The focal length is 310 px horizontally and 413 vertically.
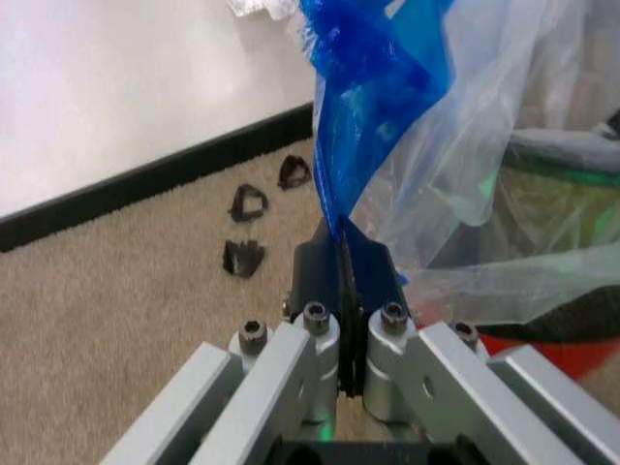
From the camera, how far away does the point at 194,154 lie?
54.0cm

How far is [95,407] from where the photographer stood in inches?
14.67

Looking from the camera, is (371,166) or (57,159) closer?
(371,166)

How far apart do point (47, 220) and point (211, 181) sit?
0.278m

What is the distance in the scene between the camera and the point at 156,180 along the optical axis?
54.6cm

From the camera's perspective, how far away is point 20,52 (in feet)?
1.329

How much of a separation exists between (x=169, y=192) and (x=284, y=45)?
27.6 centimetres

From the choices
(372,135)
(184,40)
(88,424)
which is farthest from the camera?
(184,40)

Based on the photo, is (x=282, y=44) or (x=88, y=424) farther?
(x=282, y=44)

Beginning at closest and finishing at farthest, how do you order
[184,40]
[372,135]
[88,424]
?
[372,135] → [88,424] → [184,40]

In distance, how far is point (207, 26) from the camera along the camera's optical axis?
44.5 cm

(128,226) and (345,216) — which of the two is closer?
(345,216)

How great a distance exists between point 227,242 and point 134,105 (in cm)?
21.1

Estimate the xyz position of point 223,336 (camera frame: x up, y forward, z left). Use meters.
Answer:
(-0.097, 0.403, 0.109)

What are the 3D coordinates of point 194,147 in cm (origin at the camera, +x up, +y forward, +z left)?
(11.3, 53.7, 19.5)

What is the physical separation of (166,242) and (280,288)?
0.208 m

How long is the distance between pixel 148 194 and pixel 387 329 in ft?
1.840

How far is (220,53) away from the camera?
469 mm

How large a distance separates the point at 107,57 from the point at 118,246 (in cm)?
21.5

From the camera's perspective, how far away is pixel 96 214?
1.796 feet

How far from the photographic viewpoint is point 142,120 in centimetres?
49.1

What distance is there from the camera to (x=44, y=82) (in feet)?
1.407

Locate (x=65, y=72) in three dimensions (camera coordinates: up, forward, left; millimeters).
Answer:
(169, 429, 334)
